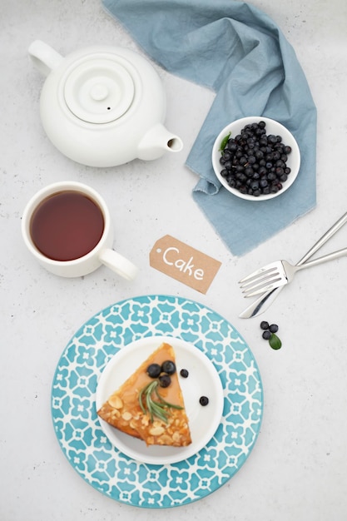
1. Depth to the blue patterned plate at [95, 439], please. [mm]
1116
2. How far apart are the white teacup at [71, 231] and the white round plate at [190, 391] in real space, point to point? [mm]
239
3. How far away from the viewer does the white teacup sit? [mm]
1119
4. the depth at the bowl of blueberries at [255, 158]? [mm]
1162
